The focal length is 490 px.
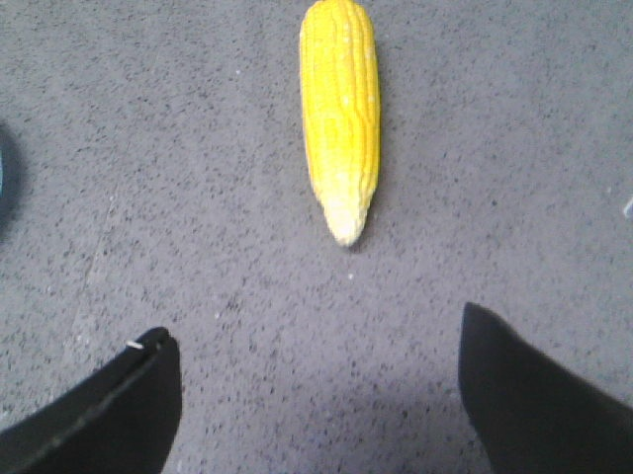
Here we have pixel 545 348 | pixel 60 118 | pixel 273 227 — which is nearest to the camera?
pixel 545 348

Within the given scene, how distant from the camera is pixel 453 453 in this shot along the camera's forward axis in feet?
0.748

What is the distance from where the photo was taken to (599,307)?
10.44 inches

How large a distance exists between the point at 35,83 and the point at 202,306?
0.224 meters

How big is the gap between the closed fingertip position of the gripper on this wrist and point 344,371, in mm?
138

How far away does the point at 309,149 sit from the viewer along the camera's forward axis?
0.286m

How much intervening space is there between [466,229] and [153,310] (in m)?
0.185

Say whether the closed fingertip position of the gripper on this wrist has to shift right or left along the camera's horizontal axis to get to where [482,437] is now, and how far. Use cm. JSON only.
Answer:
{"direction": "right", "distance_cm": 3.4}

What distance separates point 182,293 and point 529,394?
0.215 meters

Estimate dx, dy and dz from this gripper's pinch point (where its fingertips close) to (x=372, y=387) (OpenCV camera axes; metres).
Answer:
(0.026, 0.049, 0.127)

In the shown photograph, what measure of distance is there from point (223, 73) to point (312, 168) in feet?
0.432

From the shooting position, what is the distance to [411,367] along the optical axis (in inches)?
9.78

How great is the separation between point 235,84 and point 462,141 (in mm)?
166

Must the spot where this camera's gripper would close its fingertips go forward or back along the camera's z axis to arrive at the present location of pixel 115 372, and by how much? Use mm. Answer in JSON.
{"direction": "back", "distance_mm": 26}

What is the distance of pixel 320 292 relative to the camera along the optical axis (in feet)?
0.886

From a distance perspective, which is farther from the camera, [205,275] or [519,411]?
[205,275]

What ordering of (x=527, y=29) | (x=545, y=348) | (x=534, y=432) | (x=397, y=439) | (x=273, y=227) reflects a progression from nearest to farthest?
1. (x=534, y=432)
2. (x=397, y=439)
3. (x=545, y=348)
4. (x=273, y=227)
5. (x=527, y=29)

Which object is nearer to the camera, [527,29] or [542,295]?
[542,295]

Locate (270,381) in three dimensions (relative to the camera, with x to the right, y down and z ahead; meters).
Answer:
(-0.021, 0.078, 0.245)

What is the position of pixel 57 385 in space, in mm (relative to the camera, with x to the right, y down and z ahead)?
(-127, 80, 245)

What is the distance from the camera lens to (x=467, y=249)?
0.284 m

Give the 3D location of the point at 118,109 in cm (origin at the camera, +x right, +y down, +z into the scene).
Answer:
(-13.7, -8.2, 34.3)

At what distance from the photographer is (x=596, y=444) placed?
0.216 feet

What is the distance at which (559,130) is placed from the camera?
33.2 cm

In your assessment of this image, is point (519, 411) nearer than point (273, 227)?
Yes

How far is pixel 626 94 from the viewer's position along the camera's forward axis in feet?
1.149

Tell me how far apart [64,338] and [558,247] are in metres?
0.277
